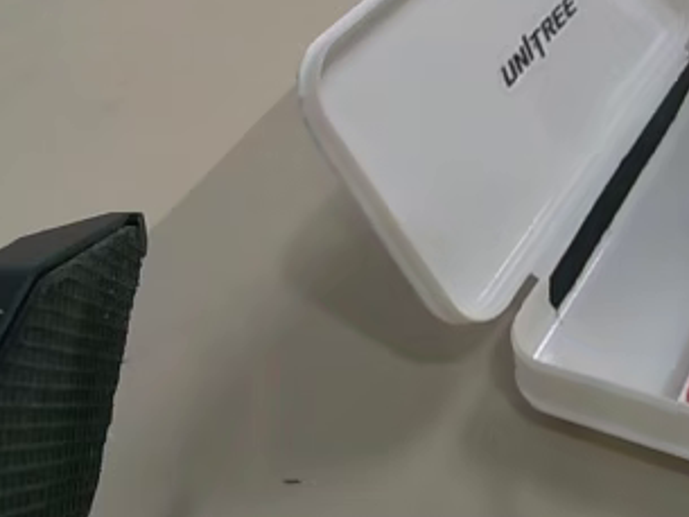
Q: From the camera, how far is pixel (x=613, y=12), in cm? Answer in JSON.
A: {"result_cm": 31}
Q: How far into the scene is pixel (x=482, y=402), counting from the camera, in cm? Answer in JSON.
A: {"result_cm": 24}
Q: what depth is pixel (x=452, y=25) at
Report lengths in cm. Answer in JSON.
A: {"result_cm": 25}
Q: Need to know the nearer one: pixel (x=577, y=346) or pixel (x=285, y=299). Answer in JSON.
A: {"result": "pixel (x=577, y=346)"}
Q: distance from camera to pixel (x=46, y=396), in cm? Answer in JSON.
A: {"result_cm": 8}
Q: What's the depth of pixel (x=387, y=346) in this frame, in cm? Answer in JSON.
A: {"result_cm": 27}
